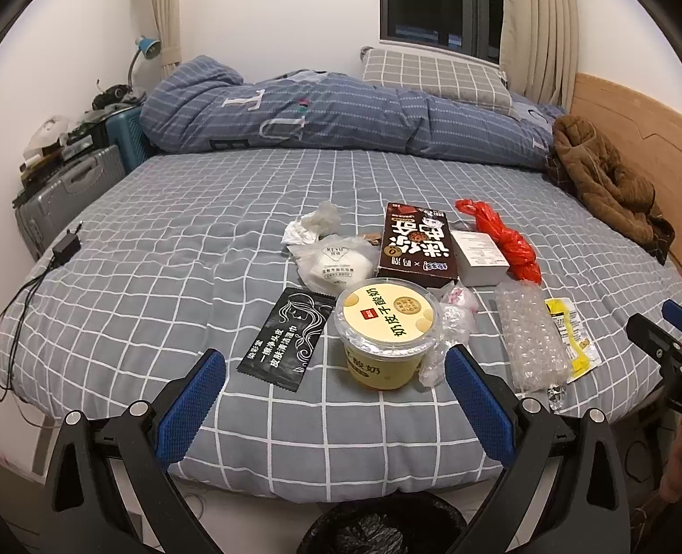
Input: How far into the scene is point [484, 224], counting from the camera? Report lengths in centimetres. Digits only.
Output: 37.3
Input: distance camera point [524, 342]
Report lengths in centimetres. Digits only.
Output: 23.8
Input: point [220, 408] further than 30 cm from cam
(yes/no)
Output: no
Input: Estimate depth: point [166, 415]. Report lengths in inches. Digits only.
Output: 2.4
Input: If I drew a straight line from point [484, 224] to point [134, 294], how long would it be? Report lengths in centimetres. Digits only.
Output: 51.3
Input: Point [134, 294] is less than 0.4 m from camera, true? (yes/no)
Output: yes
